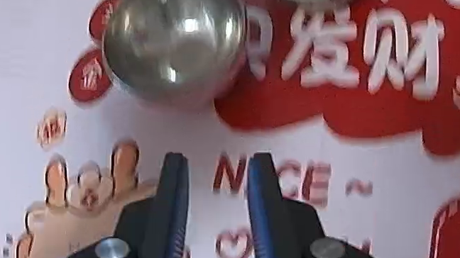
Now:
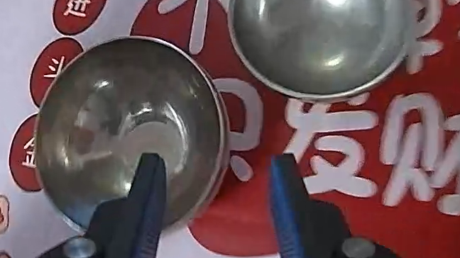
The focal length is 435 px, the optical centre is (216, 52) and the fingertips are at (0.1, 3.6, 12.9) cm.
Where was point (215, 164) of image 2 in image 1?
[237, 61]
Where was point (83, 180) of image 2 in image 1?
[139, 65]
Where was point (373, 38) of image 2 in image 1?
out of view
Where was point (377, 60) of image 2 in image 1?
out of view
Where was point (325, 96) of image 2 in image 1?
[318, 9]
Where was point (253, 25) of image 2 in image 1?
out of view
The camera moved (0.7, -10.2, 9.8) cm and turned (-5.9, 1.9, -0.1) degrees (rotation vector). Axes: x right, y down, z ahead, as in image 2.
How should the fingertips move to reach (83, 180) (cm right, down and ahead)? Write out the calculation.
In image 1: (139, 65)
Lens distortion: noticeable, but triangulation still works here
With the camera's turn undone = (139, 65) rotated by (5.9, -1.9, 0.1) degrees = (124, 20)
Disparity in y = 20 - 180 = -160 px
Pixels from centre = 20 - 52 = -32 px
Depth = (focal length * move down - pixels from centre * move ahead) / disparity = (435 * (-10.2) - (-32) * 9.8) / (-160) = (-4437 - (-313.6)) / (-160) = -4123.4 / (-160) = 25.8 cm
Right of the camera ~ -8.4 cm
Down from the camera ~ 8.1 cm
Offset = (right, down, depth) - fingertips = (-8.4, 8.1, 25.8) - (0.1, 3.6, 12.9) = (-8.5, 4.5, 12.9) cm
Between the fingers? no
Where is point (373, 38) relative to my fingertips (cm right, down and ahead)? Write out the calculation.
In image 1: out of view, so can't triangulate
Depth ~ 24.8 cm
Right of the camera ~ 9.4 cm
Down from the camera ~ -0.8 cm
Offset = (right, down, depth) - fingertips = (9.4, -0.8, 24.8) - (0.1, 3.6, 12.9) = (9.3, -4.4, 11.9) cm
Between the fingers? no
